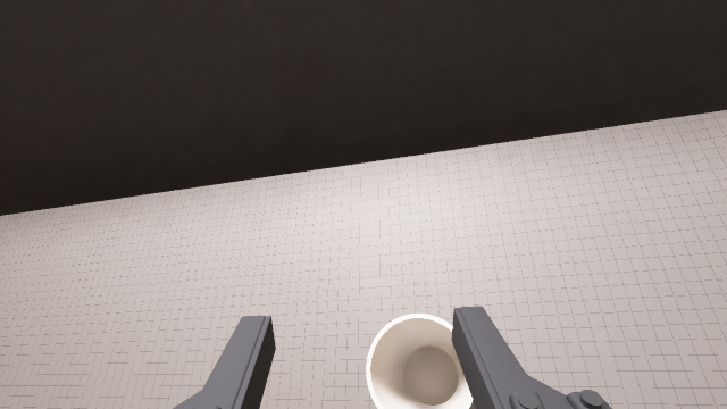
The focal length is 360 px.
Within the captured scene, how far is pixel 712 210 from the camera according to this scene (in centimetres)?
30.3

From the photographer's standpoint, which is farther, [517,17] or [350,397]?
[517,17]

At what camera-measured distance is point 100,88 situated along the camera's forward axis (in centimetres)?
56.3

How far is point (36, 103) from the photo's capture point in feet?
1.954

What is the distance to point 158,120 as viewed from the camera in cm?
63.1

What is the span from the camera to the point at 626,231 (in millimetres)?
313

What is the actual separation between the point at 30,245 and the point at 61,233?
5.2 cm

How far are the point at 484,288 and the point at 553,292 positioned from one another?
55 millimetres

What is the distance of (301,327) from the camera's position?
0.350 m

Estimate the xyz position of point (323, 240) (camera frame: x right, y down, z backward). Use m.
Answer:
(-0.043, 0.038, -0.387)

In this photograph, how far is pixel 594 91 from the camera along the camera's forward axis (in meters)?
0.563

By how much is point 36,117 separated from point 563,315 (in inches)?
32.71

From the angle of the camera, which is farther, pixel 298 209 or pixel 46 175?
pixel 46 175

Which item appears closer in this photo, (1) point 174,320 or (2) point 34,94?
(1) point 174,320

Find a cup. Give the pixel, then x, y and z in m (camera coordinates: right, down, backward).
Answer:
[416,366], at (0.044, 0.136, -0.305)

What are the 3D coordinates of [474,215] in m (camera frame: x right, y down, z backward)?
(0.108, 0.011, -0.355)

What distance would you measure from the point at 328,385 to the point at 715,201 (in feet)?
1.194

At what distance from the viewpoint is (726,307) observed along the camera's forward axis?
0.892ft
